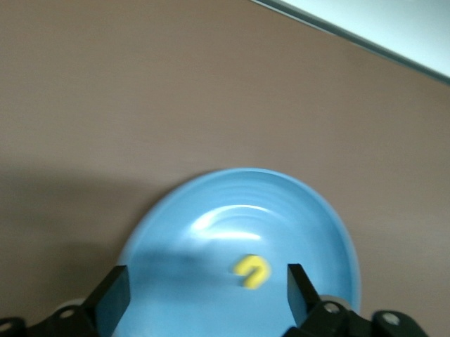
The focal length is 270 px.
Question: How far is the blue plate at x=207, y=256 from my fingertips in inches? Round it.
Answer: 2 in

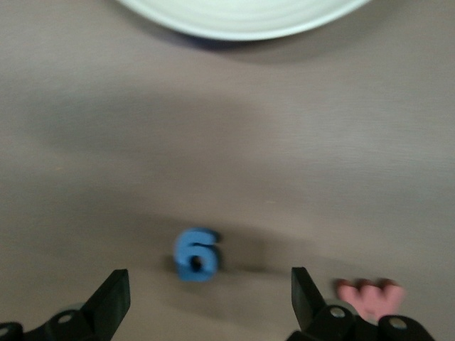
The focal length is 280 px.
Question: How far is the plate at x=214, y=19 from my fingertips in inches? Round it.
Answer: 5 in

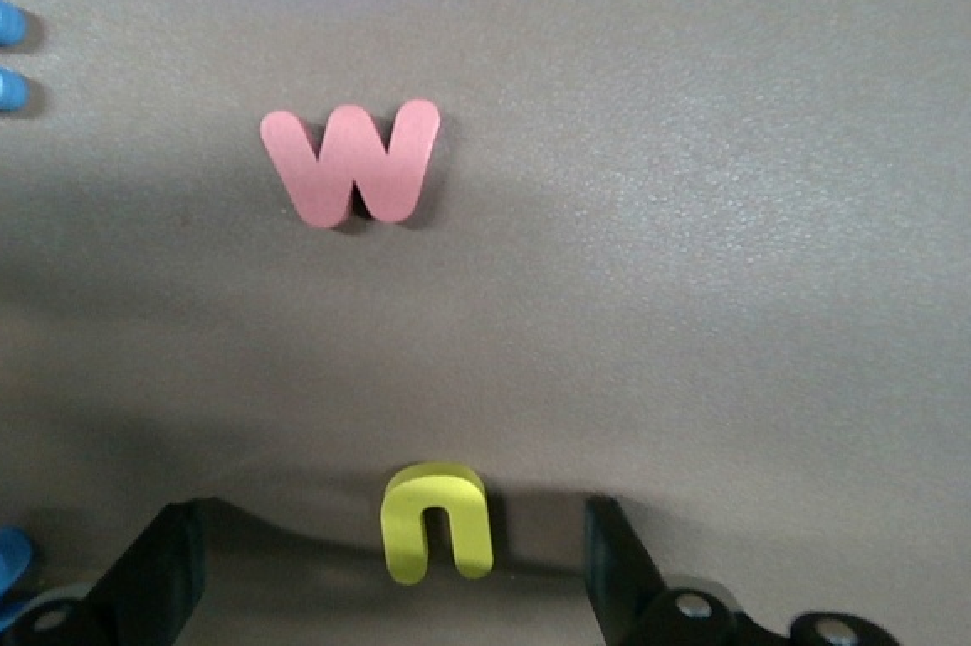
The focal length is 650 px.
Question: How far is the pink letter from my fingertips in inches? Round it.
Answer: 4 in

